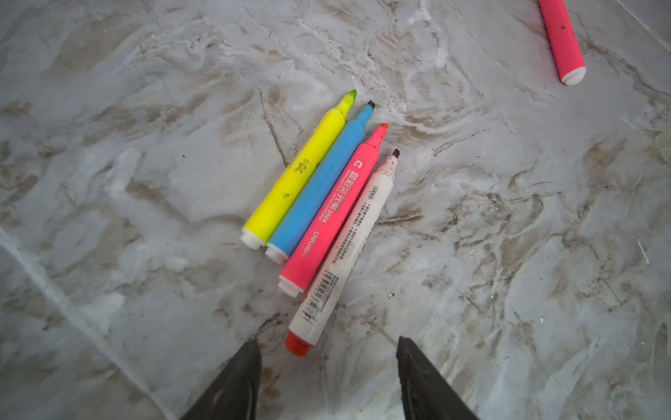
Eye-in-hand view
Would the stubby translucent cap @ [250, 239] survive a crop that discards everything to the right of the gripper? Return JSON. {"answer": "yes"}
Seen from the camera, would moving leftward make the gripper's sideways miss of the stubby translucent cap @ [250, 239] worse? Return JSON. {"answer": "no"}
